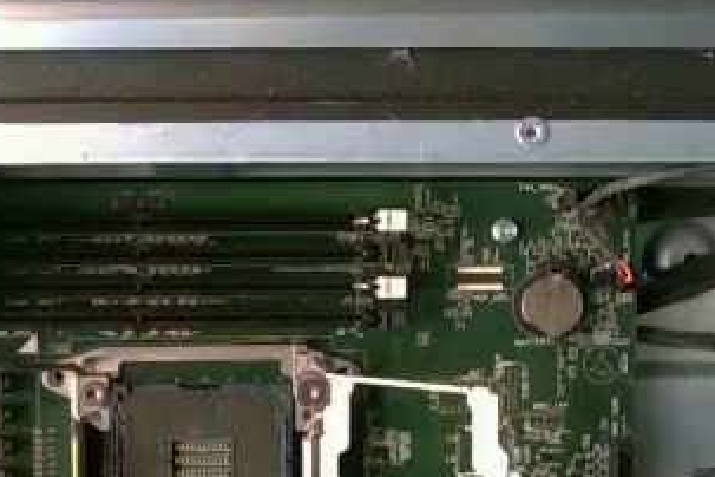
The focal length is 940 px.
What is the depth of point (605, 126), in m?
0.155
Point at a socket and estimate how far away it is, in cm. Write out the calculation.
Location: (187, 447)
Endpoints: (83, 464), (349, 392)
Span in pixels = √((349 − 83)² + (464 − 392)²) = 276 px
Physical span ≈ 9.0 cm
Depth = focal length × physical span / span in pixels = 940 × 9.0 / 276 = 30.7 cm
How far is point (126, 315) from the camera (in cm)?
30.6
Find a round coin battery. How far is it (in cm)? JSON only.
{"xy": [555, 301], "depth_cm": 30.2}
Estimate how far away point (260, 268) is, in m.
0.305
